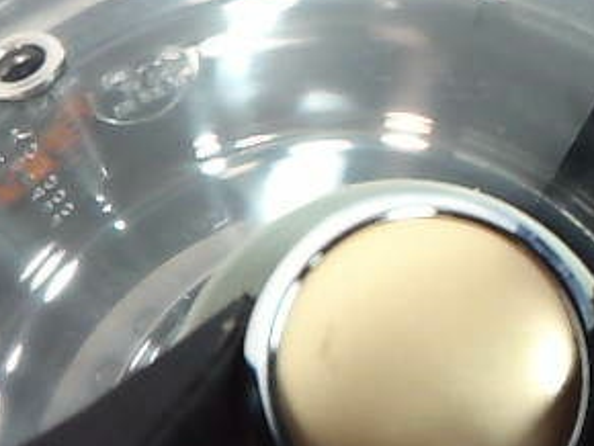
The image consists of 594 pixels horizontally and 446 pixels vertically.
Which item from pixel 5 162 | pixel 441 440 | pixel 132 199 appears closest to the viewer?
pixel 441 440

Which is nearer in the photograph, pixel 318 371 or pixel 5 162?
pixel 318 371

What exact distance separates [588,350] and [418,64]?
4.85 inches

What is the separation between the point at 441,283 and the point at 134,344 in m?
0.13

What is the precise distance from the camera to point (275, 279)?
4.56 inches

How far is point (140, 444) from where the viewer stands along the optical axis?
0.10m

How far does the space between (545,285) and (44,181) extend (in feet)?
0.43

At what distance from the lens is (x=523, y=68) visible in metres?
0.22

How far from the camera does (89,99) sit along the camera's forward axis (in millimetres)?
208

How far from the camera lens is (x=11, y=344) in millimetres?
215

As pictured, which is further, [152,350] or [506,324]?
[152,350]

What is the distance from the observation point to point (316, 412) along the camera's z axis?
108mm

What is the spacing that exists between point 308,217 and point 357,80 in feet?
0.30

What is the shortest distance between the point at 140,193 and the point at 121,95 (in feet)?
0.08

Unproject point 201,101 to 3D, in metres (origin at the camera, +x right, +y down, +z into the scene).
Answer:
(-0.022, -0.029, 0.220)

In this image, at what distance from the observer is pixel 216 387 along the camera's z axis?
11.3 centimetres

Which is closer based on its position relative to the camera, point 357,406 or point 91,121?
point 357,406

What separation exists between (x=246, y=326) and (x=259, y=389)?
1.5 cm

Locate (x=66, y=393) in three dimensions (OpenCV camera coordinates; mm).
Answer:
(-52, 38, 226)

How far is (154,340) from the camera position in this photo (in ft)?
0.76

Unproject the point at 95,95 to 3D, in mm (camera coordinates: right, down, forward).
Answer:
(-43, -28, 208)

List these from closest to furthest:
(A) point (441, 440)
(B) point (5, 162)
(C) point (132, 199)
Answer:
(A) point (441, 440)
(B) point (5, 162)
(C) point (132, 199)

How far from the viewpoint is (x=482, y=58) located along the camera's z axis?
221 mm
